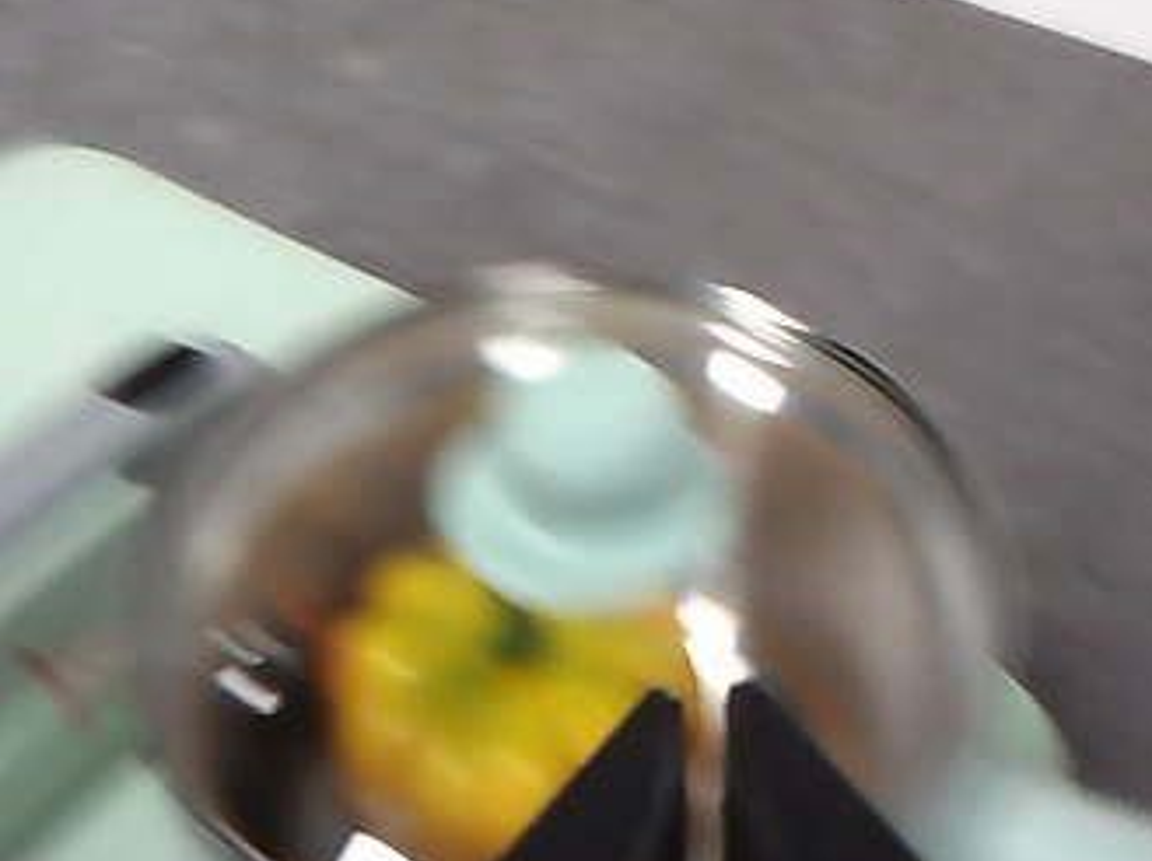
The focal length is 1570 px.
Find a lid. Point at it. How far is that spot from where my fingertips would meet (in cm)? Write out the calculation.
Where the fingertips would meet: at (709, 741), depth: about 12.3 cm
Lid: at (554, 491), depth: about 25.5 cm
Ahead = object depth - fingertip depth = 25.5 - 12.3 = 13.2 cm
Right of the fingertips: about -2.4 cm
Down from the fingertips: about -0.9 cm
Straight-line distance = sqrt(ahead^2 + right^2 + down^2) = sqrt(13.2^2 + (-2.4)^2 + (-0.9)^2) = 13.4 cm
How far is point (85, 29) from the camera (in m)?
0.679
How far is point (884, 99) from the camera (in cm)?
66.8
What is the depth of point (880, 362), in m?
0.548
